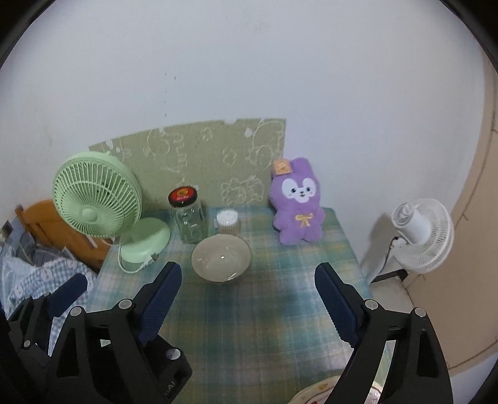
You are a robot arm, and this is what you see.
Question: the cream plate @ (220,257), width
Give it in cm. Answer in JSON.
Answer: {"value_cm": 12.4}

